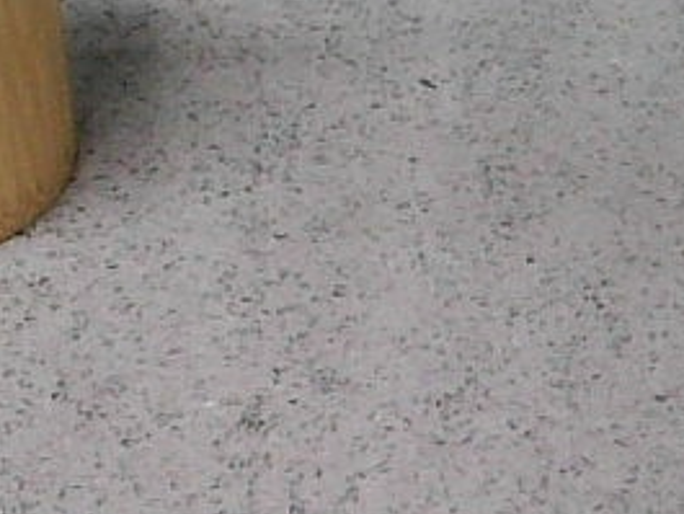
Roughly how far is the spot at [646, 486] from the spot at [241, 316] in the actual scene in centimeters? 11.2 centimetres
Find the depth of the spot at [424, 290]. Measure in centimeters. 34.8 centimetres
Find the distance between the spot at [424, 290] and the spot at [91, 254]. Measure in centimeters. 9.2 centimetres
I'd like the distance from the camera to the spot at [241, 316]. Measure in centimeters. 33.9 centimetres
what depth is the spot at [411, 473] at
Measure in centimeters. 31.2 centimetres
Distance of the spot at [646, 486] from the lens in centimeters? 31.3 centimetres
